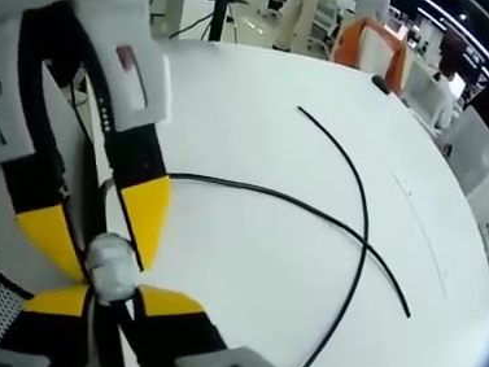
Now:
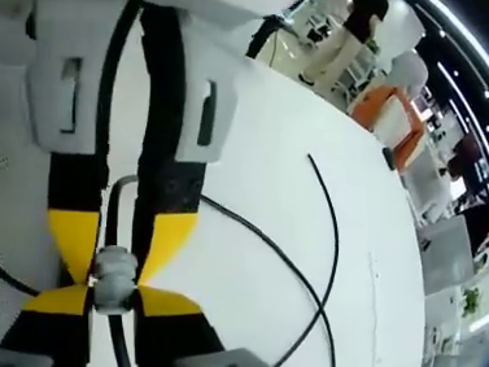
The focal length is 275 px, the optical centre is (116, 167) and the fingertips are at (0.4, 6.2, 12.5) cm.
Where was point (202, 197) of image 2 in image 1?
[200, 176]
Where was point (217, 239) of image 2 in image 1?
[232, 211]
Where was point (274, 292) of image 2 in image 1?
[310, 243]
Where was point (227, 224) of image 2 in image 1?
[238, 195]
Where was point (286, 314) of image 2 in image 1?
[330, 260]
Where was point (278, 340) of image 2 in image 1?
[332, 287]
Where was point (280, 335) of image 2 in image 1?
[332, 281]
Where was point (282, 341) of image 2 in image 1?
[337, 288]
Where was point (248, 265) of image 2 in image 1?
[273, 225]
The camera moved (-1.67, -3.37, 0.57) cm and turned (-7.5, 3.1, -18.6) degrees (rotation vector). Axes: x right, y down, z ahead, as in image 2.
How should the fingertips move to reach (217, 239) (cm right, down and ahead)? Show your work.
Match in image 1: (232, 211)
Lens distortion: small
Without the rotation = (232, 211) rotated by (7.5, -3.1, 18.6) degrees = (199, 206)
Shift in y = 206 - 239 = -33 px
Pixels from centre = 206 - 167 = 39 px
Depth = (focal length * move down - pixels from centre * move ahead) / shift = (275 * (-3.37) - 39 * 0.57) / (-33) = (-926.75 - 22.23) / (-33) = -948.98 / (-33) = 28.8 cm
Right of the camera ~ 11.3 cm
Down from the camera ~ 8.1 cm
From the fingertips = (right, down, depth) - fingertips = (11.3, 8.1, 28.8) - (0.4, 6.2, 12.5) = (10.9, 1.9, 16.3) cm
Would closing now pinch that exact spot? no
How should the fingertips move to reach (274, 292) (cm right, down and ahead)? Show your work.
Match in image 1: (310, 243)
Lens distortion: significant, but it mostly cancels in the depth
Without the rotation = (310, 243) rotated by (7.5, -3.1, 18.6) degrees = (256, 255)
Shift in y = 255 - 292 = -37 px
Pixels from centre = 255 - 167 = 88 px
Depth = (focal length * move down - pixels from centre * move ahead) / shift = (275 * (-3.37) - 88 * 0.57) / (-37) = (-926.75 - 50.16) / (-37) = -976.91 / (-37) = 26.4 cm
Right of the camera ~ 18.8 cm
Down from the camera ~ 14.9 cm
From the fingertips = (right, down, depth) - fingertips = (18.8, 14.9, 26.4) - (0.4, 6.2, 12.5) = (18.4, 8.7, 13.9) cm
Would closing now pinch that exact spot? no
